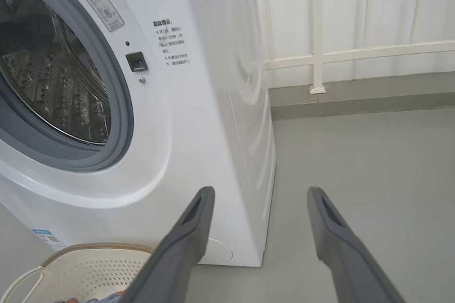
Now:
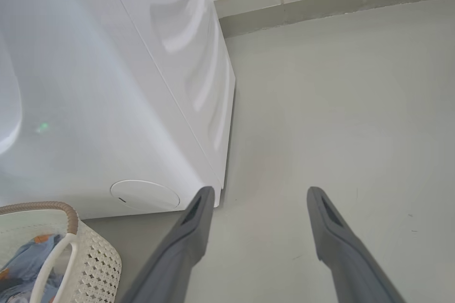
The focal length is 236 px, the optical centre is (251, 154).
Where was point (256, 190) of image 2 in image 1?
[290, 258]
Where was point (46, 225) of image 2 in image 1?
[121, 262]
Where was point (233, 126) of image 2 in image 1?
[273, 199]
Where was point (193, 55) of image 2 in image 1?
[259, 149]
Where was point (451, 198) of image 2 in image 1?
[454, 287]
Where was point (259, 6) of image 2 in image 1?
[299, 101]
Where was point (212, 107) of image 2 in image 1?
[263, 185]
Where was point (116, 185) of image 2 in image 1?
hidden
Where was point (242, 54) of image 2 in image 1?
[282, 137]
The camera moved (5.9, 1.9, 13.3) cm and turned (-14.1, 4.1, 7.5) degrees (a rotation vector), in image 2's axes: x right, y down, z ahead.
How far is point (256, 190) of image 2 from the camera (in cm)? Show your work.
Same point in image 1: (290, 258)
Lens distortion: small
With the camera's turn undone = (290, 258) rotated by (14.1, -4.1, -7.5) degrees = (279, 189)
Shift in x = 279 - 256 = 23 px
Pixels from centre = 279 - 251 = 28 px
Depth = (focal length · move right - pixels from centre · move ahead) / shift = (236 · 5.9 - 28 · 13.3) / 23 = (1392.4 - 372.4) / 23 = 1020 / 23 = 44.3 cm
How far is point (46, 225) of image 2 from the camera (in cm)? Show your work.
Same point in image 1: (121, 262)
Lens distortion: too large to triangulate
Depth ≈ 38.0 cm
